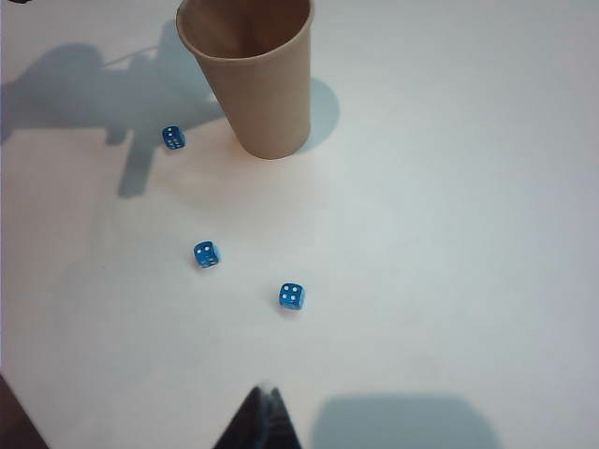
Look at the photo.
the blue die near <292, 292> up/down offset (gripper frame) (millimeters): 73 down
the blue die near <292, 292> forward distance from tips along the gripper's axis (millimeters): 117
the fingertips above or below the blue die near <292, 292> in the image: below
